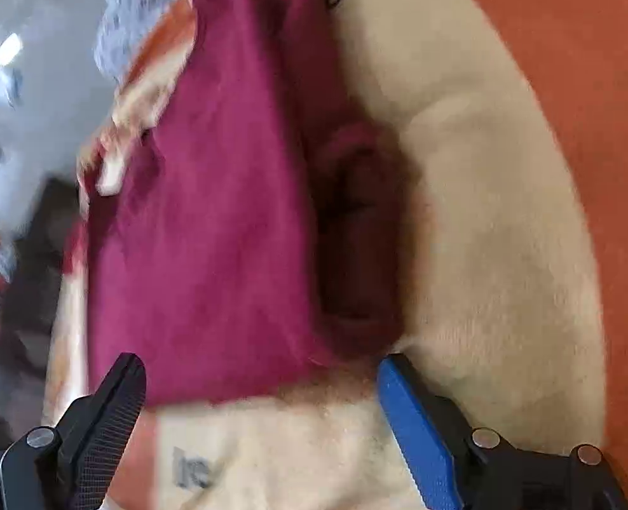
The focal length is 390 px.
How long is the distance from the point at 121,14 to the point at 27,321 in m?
1.31

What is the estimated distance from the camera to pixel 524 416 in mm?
80

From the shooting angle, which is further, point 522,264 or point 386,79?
point 386,79

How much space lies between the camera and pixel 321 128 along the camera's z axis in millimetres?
142

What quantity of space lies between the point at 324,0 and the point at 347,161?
10.4cm

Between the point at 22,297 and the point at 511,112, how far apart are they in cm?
185.7

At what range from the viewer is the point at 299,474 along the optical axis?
0.12 meters

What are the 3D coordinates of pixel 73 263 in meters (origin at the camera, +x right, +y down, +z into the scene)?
(-0.453, 0.017, 0.640)

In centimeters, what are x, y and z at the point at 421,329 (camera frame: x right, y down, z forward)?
(3.2, 2.2, 11.1)

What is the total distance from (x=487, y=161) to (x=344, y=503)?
11.5cm

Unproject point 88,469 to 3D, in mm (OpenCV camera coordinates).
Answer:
(-48, 48, 66)

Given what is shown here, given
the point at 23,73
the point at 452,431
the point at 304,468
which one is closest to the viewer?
the point at 452,431

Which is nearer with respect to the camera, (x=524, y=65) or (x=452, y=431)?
(x=452, y=431)

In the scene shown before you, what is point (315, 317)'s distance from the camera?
0.11m

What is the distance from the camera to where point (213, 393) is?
0.571 ft

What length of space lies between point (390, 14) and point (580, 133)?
10.0 centimetres

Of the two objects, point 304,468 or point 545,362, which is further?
point 304,468

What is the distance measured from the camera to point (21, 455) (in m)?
0.06

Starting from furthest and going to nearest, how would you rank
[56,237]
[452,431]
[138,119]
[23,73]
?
1. [56,237]
2. [23,73]
3. [138,119]
4. [452,431]

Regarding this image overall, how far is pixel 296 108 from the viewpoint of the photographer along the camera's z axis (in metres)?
0.15

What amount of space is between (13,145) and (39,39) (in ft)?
2.22

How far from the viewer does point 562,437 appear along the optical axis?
0.235 feet

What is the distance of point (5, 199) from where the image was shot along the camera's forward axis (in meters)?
1.76
